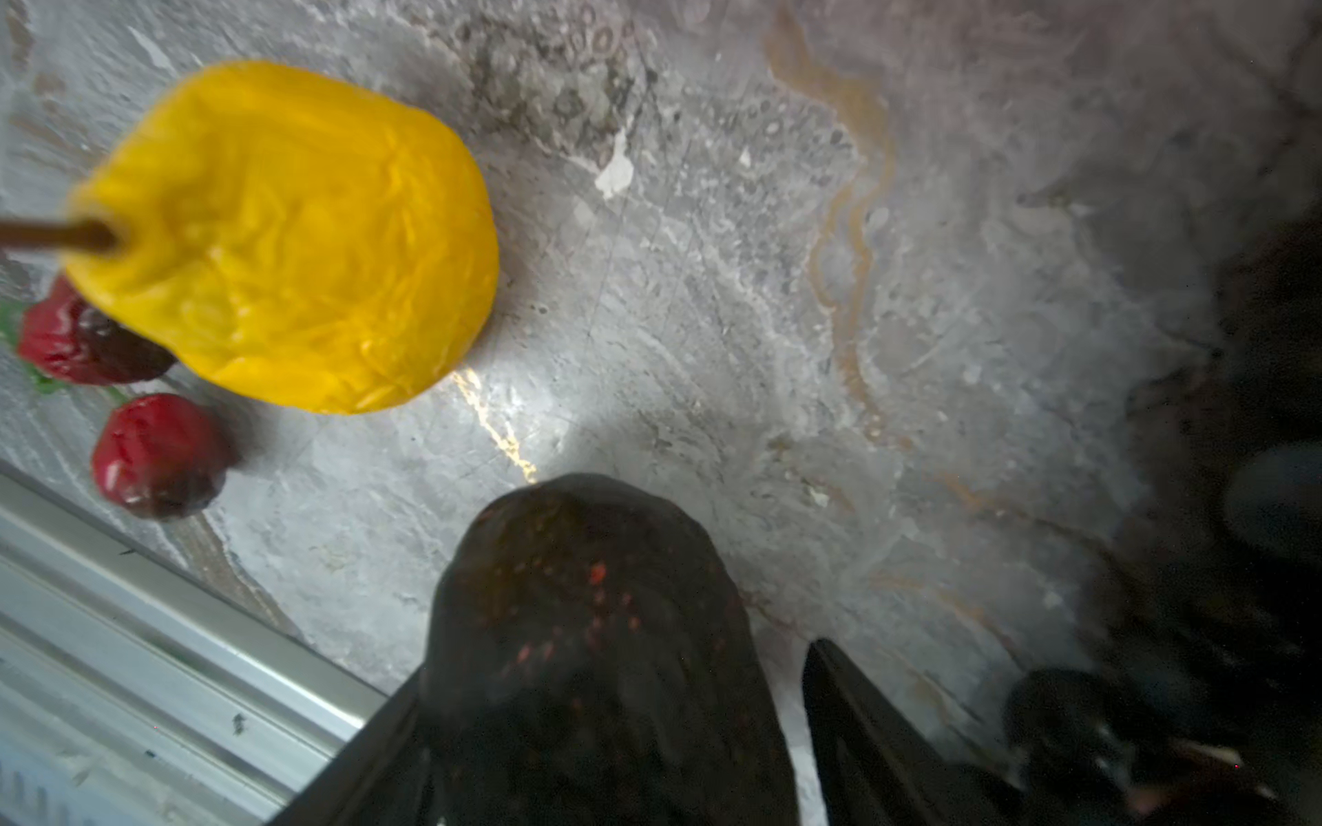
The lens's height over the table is 97 mm.
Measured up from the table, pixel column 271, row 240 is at 51 mm.
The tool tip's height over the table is 17 mm.
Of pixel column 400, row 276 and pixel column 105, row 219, pixel column 400, row 276 is lower.
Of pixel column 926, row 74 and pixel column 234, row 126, pixel column 926, row 74 is lower.
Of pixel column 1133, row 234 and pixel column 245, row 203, pixel column 245, row 203 is higher.
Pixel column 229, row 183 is 53 mm above the table.
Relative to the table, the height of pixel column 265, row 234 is 51 mm.
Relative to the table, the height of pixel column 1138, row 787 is 17 mm.
